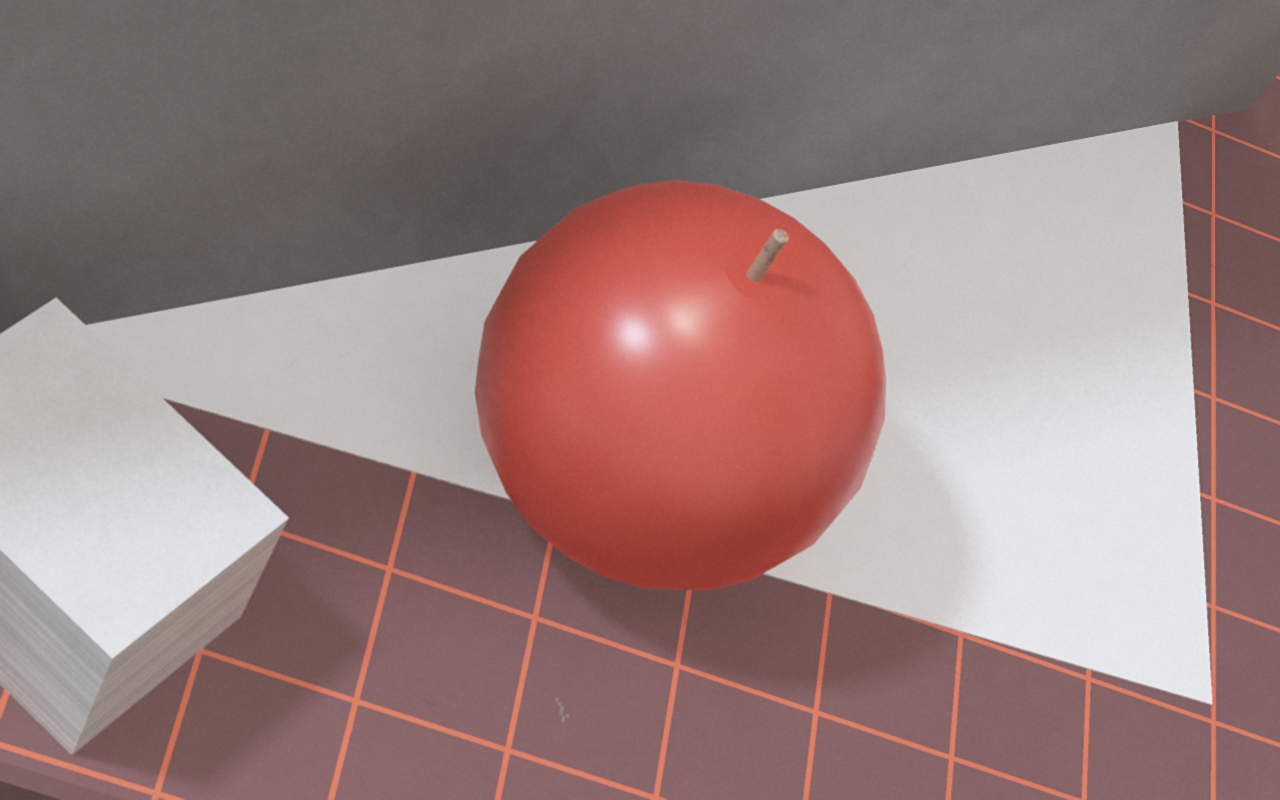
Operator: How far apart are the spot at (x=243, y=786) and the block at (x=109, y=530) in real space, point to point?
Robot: ~4.7 centimeters.
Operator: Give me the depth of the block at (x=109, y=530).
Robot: ~35.4 centimeters.
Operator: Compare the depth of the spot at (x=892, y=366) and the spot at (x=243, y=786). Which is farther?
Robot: The spot at (x=892, y=366).
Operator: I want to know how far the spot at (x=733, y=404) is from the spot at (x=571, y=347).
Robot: ~2.6 centimeters.
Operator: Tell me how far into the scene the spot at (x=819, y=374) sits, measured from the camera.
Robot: ~38.1 centimeters.
